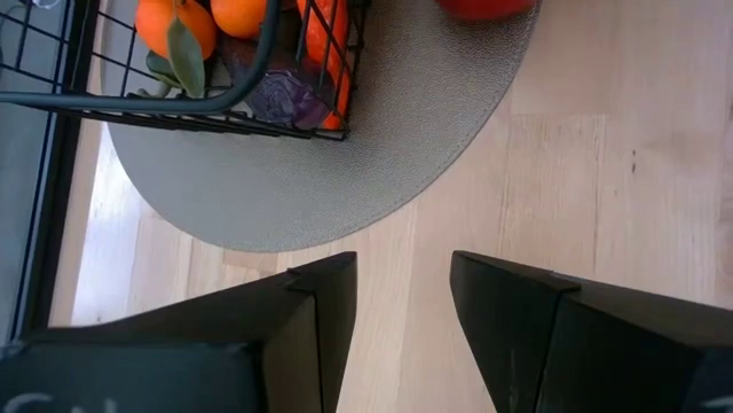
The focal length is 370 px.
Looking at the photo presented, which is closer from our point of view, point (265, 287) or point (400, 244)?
point (265, 287)

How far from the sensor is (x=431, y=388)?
0.201 metres

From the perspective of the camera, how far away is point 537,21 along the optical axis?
0.223 metres

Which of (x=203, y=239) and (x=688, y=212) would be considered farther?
(x=203, y=239)

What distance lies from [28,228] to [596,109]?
1.561 feet

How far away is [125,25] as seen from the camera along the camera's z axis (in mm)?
317

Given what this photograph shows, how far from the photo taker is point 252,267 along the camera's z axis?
256 millimetres

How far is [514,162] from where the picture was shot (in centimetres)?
21.1

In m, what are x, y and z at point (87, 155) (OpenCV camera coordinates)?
(-0.261, -0.049, 0.340)

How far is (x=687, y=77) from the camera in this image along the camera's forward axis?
19.0 cm

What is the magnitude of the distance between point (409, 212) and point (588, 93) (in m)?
0.120

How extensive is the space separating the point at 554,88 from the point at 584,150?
0.133 feet

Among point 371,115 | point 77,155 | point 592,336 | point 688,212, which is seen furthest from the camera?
point 77,155

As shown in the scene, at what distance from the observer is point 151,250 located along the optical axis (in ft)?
0.953

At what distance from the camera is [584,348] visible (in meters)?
0.054

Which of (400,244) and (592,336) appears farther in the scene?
(400,244)

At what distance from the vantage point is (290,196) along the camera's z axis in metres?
0.256

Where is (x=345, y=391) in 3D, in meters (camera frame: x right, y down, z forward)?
(-0.014, 0.107, 0.216)

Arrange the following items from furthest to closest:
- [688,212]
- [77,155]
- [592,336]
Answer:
[77,155] → [688,212] → [592,336]

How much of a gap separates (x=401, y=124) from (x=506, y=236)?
96 millimetres

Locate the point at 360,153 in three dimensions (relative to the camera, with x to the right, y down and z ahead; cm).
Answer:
(-0.6, -3.6, 24.5)

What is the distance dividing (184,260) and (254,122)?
0.144m

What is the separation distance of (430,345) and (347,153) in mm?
130
